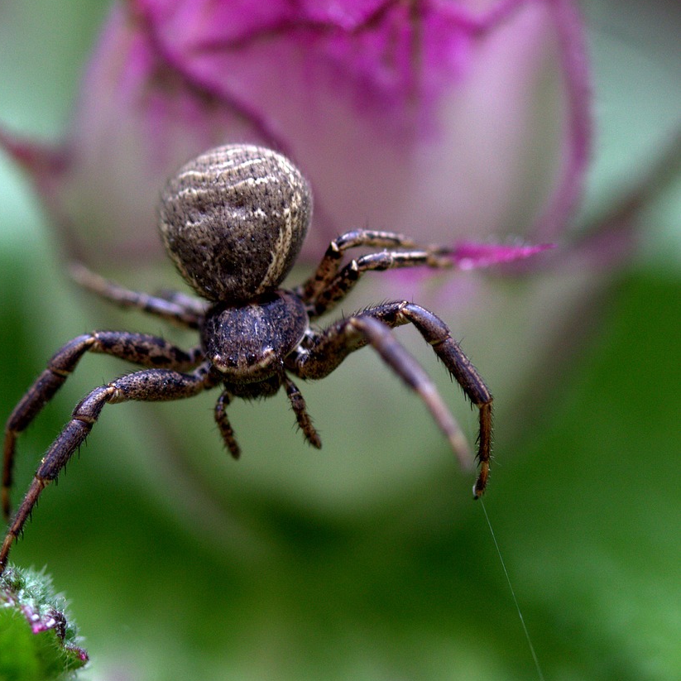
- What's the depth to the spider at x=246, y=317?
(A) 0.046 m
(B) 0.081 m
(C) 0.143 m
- (A)
